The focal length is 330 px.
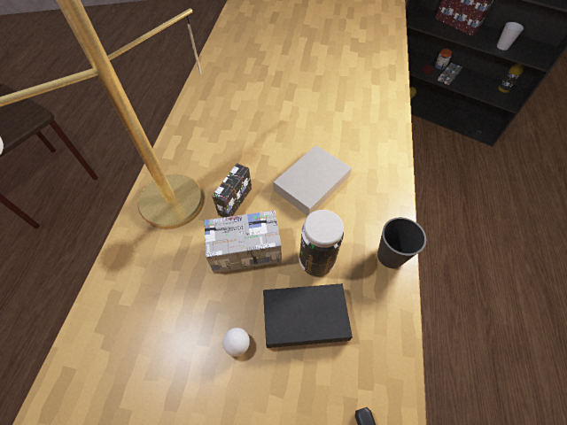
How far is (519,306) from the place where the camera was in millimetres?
1504

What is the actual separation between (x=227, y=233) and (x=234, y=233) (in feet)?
0.04

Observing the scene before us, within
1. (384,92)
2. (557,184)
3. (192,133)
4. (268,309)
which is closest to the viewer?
(268,309)

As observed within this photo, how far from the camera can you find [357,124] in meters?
0.82

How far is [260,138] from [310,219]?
1.135 feet

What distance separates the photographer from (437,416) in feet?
4.20

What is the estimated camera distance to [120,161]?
196.4cm

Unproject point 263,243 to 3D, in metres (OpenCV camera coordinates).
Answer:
(-0.034, 0.054, 0.567)

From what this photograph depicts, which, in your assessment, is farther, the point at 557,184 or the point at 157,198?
the point at 557,184

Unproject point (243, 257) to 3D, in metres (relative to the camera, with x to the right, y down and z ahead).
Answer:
(-0.070, 0.078, 0.579)

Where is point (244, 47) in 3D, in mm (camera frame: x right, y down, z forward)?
(-118, -496, 997)

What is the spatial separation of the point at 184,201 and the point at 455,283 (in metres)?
1.39

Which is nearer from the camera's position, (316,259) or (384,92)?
(316,259)

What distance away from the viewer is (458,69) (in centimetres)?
195.5

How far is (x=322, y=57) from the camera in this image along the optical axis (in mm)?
971

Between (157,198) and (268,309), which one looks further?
(157,198)

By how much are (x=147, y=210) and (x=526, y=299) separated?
65.98 inches

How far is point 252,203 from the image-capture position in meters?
0.70

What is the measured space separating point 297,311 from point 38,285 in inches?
61.38

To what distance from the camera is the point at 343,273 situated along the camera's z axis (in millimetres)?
616

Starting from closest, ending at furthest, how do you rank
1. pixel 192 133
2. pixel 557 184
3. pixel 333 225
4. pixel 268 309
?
pixel 333 225, pixel 268 309, pixel 192 133, pixel 557 184

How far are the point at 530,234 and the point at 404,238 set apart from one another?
150.4 cm

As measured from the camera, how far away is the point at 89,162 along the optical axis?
1.96 meters
